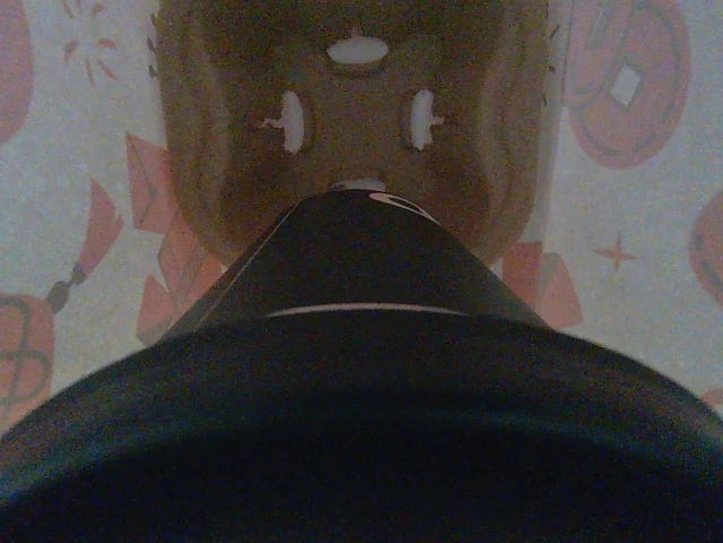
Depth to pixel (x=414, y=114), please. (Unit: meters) 0.159 meters
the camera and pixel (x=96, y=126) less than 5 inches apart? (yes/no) no
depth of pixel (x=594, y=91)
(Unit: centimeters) 15.9 centimeters
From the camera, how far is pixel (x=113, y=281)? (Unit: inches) 7.6 inches
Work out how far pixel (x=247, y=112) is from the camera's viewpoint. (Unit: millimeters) 156 millimeters
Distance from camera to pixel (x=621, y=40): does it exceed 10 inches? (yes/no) no
